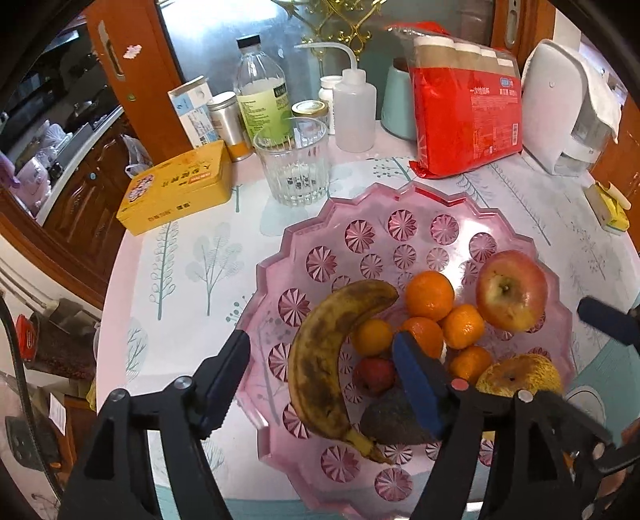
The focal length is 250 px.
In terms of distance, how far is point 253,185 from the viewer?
32.6cm

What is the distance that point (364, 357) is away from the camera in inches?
7.16

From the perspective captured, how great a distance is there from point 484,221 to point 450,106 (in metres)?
0.15

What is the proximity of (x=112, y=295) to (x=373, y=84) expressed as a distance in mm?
548

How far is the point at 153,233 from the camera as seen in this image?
0.30m

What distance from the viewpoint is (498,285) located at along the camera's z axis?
147 millimetres

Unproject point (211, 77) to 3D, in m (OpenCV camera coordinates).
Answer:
(-0.179, -0.324, 0.287)

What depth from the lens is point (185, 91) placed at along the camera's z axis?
0.889ft

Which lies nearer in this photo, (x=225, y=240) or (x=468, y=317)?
(x=468, y=317)

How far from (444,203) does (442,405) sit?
0.632 feet

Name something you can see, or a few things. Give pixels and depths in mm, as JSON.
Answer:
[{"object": "pink bowl", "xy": [420, 208], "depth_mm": 211}, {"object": "banana", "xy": [320, 360], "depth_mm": 150}]

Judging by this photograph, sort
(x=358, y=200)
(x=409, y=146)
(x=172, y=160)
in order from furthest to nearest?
(x=409, y=146) → (x=172, y=160) → (x=358, y=200)

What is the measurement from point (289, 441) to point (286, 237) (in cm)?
14.7

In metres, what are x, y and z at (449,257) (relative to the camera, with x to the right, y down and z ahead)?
(0.126, -0.013, 0.214)

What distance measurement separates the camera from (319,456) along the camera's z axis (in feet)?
0.42

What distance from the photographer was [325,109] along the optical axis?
305 millimetres

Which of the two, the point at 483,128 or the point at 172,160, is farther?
the point at 172,160

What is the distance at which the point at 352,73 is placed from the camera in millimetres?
245
